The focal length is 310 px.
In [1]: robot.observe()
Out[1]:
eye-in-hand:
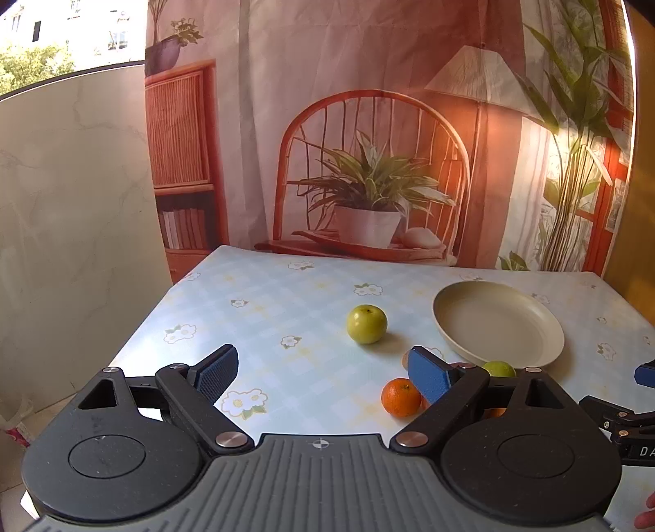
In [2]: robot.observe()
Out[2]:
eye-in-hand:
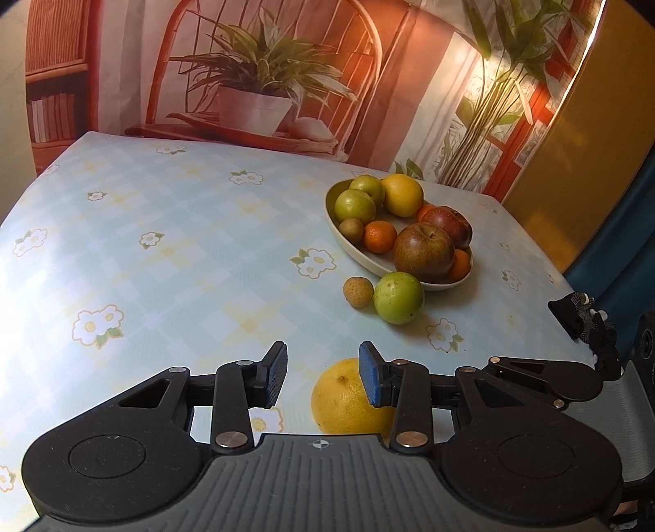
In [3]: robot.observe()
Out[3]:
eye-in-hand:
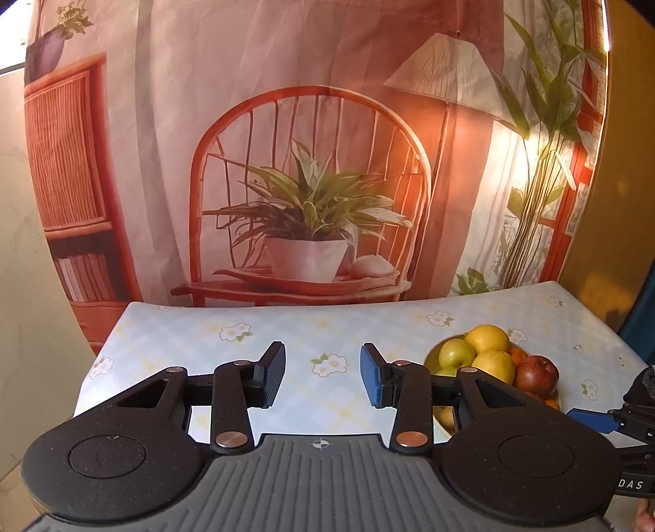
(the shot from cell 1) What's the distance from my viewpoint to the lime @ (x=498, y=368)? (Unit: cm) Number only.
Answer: 24.9
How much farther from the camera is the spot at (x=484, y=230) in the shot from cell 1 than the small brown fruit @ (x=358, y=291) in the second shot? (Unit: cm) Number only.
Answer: 35.7
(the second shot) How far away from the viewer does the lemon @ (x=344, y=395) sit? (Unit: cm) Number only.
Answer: 14.4
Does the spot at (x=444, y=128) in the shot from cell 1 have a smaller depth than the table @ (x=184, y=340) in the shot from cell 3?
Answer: nope
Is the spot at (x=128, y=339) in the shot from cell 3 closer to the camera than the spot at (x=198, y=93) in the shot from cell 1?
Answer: yep
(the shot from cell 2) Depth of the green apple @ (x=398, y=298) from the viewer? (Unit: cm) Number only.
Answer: 24.2
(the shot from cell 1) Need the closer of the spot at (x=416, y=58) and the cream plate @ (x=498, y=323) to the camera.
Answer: cream plate @ (x=498, y=323)
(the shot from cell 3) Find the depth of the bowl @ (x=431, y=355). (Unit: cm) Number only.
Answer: 34.2
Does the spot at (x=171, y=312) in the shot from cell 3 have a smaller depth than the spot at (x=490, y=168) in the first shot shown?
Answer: yep
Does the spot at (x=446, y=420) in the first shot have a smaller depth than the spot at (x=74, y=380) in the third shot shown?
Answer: yep
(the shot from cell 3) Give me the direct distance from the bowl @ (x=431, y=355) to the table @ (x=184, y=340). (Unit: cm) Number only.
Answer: 31.6
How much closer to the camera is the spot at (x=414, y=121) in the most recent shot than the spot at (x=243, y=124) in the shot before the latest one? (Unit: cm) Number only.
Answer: 8.9
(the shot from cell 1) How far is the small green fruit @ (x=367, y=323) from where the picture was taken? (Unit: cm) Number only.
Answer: 33.8
